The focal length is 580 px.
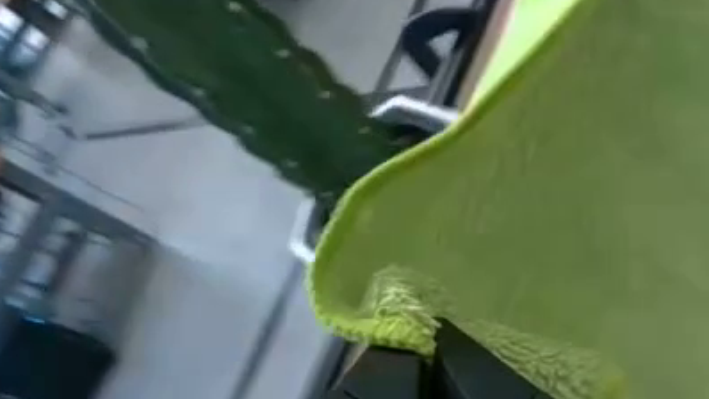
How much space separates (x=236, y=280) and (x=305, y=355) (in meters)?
0.625

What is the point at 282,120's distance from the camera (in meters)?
0.309

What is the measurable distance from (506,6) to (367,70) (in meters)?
1.869

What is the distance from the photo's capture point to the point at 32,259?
2.759 meters

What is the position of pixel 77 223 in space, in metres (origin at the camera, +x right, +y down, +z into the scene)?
(-1.389, 0.125, 2.943)

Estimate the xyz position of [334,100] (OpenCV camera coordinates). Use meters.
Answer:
(-0.011, -0.052, 0.316)

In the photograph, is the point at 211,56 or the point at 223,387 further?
the point at 223,387

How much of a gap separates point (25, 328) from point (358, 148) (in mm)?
2652

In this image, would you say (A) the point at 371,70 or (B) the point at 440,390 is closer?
(B) the point at 440,390

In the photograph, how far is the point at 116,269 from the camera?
3.012 meters

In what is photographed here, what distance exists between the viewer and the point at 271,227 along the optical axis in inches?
93.56

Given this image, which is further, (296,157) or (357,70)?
(357,70)

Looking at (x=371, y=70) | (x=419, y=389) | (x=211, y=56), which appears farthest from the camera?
(x=371, y=70)

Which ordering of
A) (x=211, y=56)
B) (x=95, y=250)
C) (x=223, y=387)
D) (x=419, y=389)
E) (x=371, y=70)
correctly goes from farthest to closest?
(x=95, y=250)
(x=371, y=70)
(x=223, y=387)
(x=211, y=56)
(x=419, y=389)

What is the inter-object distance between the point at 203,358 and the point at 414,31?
6.153 ft

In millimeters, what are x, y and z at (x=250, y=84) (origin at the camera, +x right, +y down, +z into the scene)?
(-52, -57, 297)

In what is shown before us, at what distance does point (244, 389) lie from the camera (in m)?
1.959

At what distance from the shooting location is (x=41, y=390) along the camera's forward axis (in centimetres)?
253.8

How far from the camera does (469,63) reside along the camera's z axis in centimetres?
60.1

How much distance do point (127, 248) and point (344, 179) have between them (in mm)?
3015

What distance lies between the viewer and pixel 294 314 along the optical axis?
1.993m

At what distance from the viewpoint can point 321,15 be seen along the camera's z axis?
3.037m
